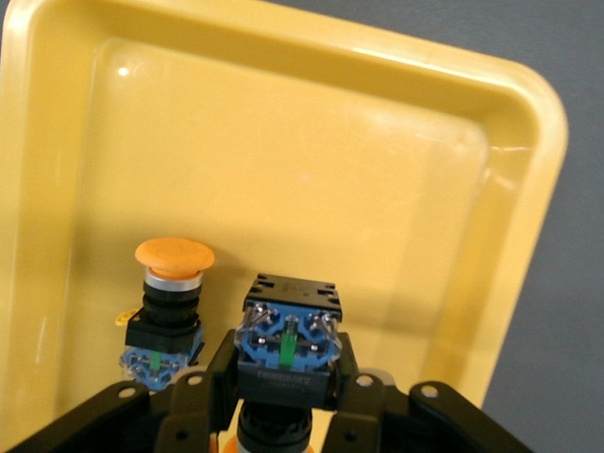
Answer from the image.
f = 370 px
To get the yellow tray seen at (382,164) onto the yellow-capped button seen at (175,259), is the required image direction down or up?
Down.

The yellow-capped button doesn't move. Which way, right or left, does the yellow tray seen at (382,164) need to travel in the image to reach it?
Left.

